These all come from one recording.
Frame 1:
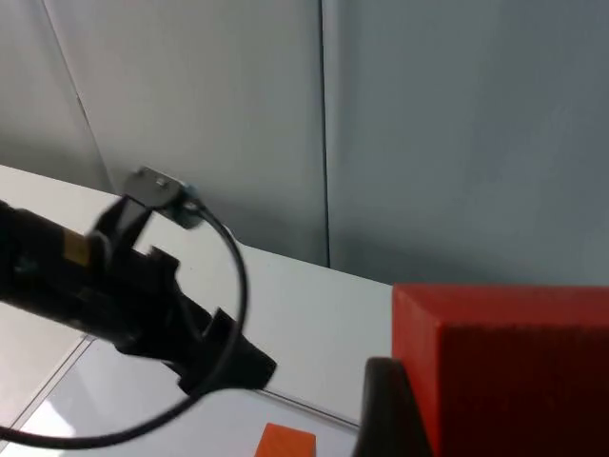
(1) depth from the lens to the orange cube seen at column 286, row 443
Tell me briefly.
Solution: Estimated at 54.1 centimeters.
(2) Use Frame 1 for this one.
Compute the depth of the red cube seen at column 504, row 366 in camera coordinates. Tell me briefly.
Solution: Approximately 8.3 centimeters.
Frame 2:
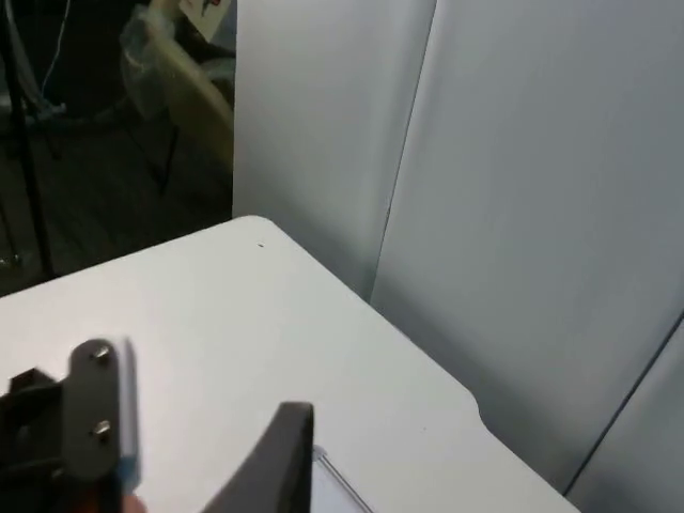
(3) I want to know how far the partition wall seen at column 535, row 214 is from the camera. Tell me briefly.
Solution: Depth: 72.6 centimeters.
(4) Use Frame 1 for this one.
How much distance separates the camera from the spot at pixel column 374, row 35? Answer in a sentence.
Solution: I'd say 59.0 centimeters.
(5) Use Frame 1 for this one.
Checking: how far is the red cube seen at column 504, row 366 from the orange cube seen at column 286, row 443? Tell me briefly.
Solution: Roughly 48.9 centimeters in a straight line.
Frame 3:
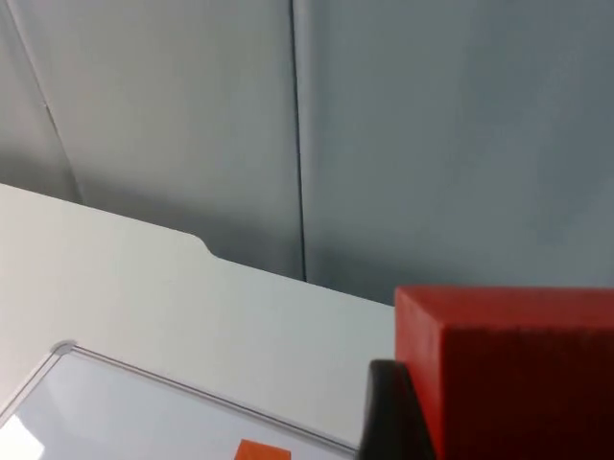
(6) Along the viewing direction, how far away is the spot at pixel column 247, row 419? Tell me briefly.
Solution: Close to 63.1 centimeters.
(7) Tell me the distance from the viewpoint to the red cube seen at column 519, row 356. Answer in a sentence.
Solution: It's 8.3 centimeters away.
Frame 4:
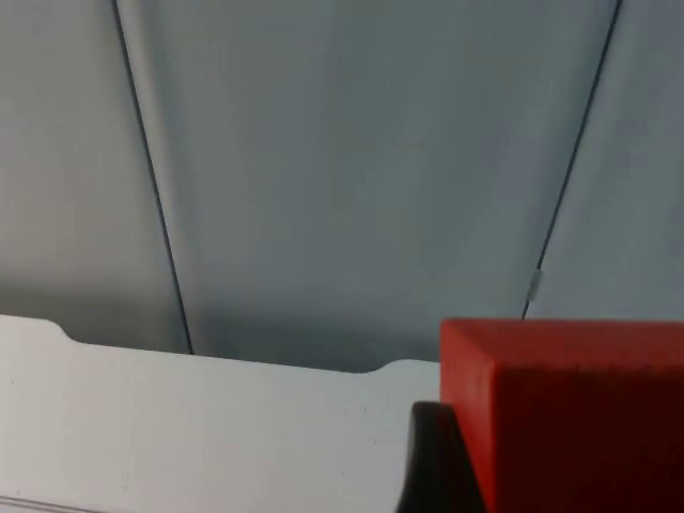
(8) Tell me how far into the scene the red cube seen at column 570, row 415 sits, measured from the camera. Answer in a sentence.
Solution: It's about 8.3 centimeters away.
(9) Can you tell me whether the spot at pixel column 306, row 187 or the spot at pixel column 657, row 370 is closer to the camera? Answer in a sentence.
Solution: Pretty sure it's the spot at pixel column 657, row 370.
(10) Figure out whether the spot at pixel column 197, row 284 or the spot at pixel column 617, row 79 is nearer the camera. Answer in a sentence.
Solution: The spot at pixel column 617, row 79 is the nearer one.
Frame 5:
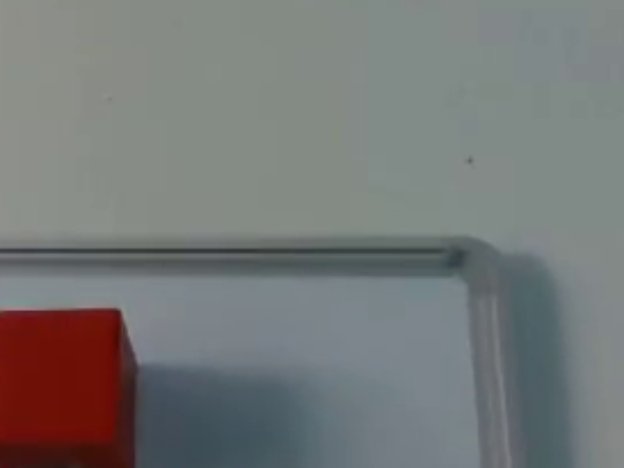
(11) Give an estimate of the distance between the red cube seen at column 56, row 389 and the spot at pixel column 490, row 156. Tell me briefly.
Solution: Close to 21.0 centimeters.
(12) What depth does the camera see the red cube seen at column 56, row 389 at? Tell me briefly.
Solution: 46.9 centimeters.
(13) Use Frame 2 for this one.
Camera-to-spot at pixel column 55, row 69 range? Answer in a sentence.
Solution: It's roughly 296.4 centimeters from the lens.
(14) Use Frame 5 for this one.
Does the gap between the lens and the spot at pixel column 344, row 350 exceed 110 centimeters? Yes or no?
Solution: no
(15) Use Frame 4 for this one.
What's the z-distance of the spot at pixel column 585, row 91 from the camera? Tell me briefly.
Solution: 52.9 centimeters.
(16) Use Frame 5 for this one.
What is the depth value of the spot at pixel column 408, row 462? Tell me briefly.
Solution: About 51.1 centimeters from the camera.
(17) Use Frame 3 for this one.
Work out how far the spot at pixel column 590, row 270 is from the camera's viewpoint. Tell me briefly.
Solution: 66.3 centimeters or so.
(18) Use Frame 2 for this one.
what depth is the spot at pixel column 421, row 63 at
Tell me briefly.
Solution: 78.2 centimeters or so.
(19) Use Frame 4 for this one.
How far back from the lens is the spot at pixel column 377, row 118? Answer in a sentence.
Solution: Its depth is about 57.6 centimeters.
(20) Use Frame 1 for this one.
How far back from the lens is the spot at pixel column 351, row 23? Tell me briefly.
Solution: Approximately 59.2 centimeters.
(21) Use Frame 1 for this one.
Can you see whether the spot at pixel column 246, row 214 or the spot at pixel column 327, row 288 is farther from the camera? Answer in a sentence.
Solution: My answer is the spot at pixel column 246, row 214.
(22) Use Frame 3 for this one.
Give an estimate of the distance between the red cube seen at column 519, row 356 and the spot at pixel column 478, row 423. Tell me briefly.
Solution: Around 1.2 centimeters.
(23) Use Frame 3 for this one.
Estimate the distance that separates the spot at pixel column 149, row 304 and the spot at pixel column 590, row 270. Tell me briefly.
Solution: Somewhere around 53.2 centimeters.
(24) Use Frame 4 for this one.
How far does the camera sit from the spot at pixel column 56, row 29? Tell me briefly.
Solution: Roughly 56.8 centimeters.
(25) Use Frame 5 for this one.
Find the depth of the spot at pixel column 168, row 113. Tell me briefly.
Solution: About 59.3 centimeters from the camera.
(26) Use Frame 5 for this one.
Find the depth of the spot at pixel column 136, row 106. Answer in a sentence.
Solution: The camera is 59.5 centimeters from the spot at pixel column 136, row 106.
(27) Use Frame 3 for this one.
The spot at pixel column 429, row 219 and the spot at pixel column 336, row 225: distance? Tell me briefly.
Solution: About 12.9 centimeters, straight-line.
